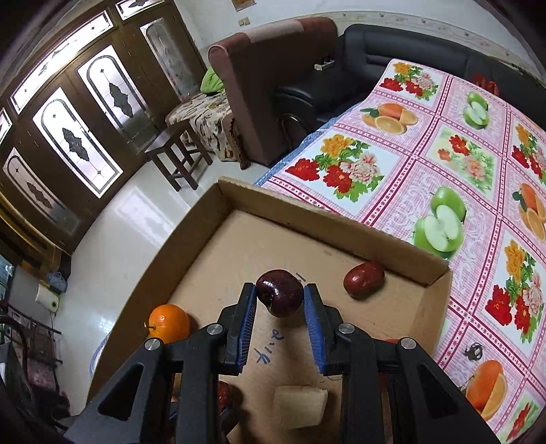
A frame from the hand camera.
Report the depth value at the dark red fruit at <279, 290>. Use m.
~0.118 m

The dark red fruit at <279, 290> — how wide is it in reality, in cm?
~2.5 cm

